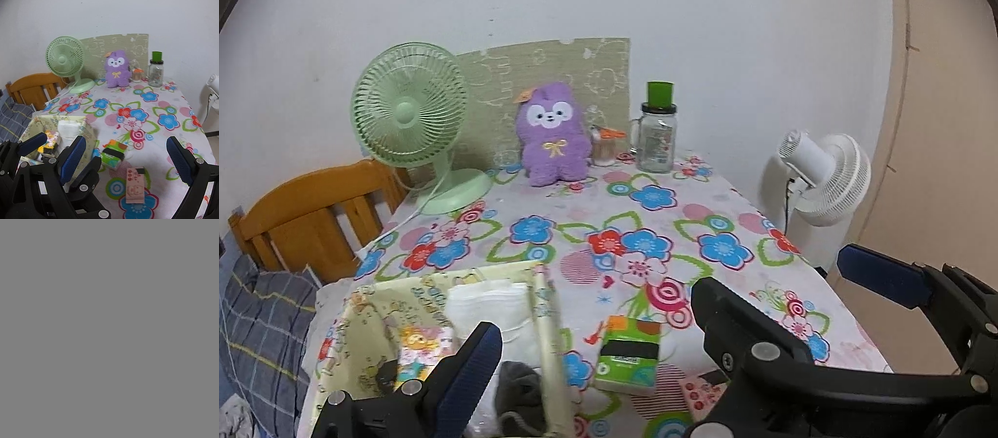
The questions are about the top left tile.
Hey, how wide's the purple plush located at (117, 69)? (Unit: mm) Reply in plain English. The purple plush located at (117, 69) is approximately 133 millimetres in width.
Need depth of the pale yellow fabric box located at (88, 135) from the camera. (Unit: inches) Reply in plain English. From where the picture was taken, the pale yellow fabric box located at (88, 135) is about 11 inches away.
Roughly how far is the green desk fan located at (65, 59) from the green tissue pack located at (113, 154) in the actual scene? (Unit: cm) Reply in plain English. The 3D distance between the green desk fan located at (65, 59) and the green tissue pack located at (113, 154) comes to 45 centimetres.
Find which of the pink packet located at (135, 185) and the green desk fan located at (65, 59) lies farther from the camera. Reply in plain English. Comparing how far the pink packet located at (135, 185) and the green desk fan located at (65, 59) are from the camera, the farther is the green desk fan.
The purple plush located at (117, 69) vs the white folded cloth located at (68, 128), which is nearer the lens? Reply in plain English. Of the purple plush located at (117, 69) and the white folded cloth located at (68, 128), the camera is closer to the white folded cloth.
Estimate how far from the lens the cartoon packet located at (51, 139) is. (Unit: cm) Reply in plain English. Looking through the camera, the cartoon packet located at (51, 139) is about 25 centimetres away.
